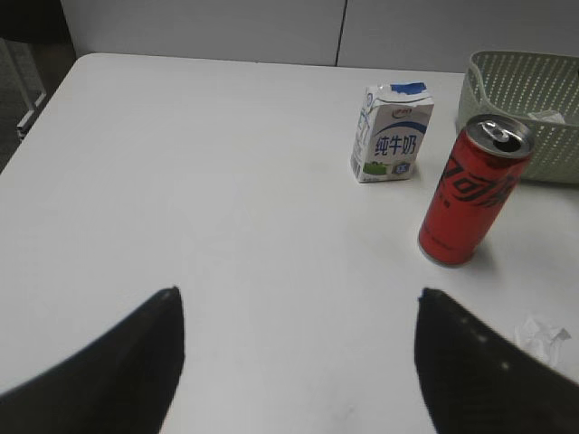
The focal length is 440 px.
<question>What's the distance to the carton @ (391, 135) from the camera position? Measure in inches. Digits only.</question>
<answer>18.0</answer>
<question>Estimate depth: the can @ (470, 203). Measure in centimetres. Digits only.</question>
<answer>36.7</answer>
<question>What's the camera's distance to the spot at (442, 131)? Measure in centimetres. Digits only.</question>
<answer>58.3</answer>
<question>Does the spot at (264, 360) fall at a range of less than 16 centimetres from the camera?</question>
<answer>no</answer>
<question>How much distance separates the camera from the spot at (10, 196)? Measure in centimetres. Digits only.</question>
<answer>45.5</answer>
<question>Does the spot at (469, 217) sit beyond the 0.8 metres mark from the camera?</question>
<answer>no</answer>
